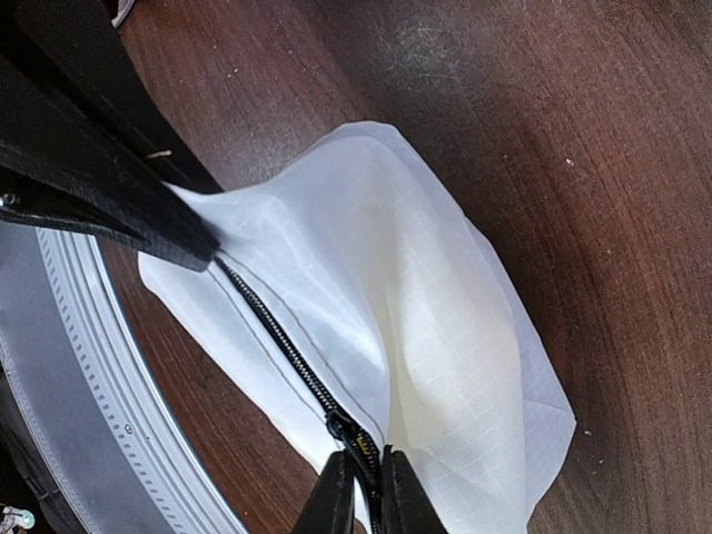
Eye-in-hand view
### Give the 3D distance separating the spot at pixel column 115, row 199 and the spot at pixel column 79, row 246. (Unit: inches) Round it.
12 inches.

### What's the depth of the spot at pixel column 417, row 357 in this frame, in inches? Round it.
4 inches.

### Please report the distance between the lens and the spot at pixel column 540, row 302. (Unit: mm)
155 millimetres.

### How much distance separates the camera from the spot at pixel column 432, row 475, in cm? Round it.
9 centimetres.

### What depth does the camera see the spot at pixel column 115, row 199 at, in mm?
62 millimetres.

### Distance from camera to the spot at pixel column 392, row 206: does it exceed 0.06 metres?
Yes.

